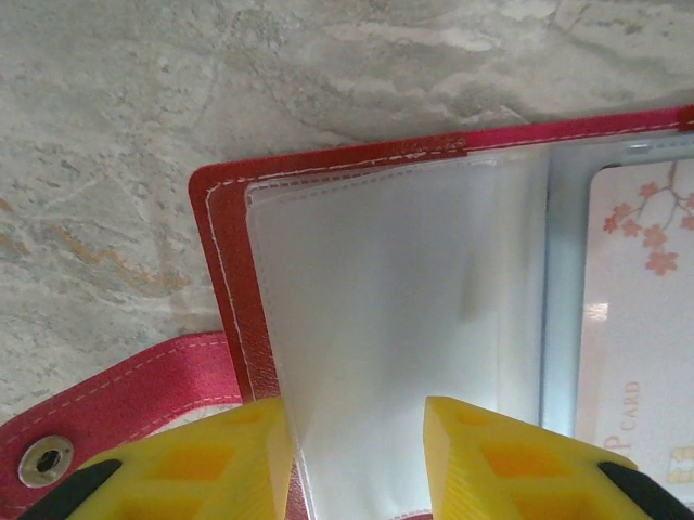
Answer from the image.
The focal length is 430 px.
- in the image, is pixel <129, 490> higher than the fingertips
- no
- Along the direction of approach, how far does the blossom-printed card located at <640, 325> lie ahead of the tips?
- 1 centimeter
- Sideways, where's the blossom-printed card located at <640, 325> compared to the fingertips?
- 6 centimeters to the right
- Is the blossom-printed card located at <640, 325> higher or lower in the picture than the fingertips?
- higher
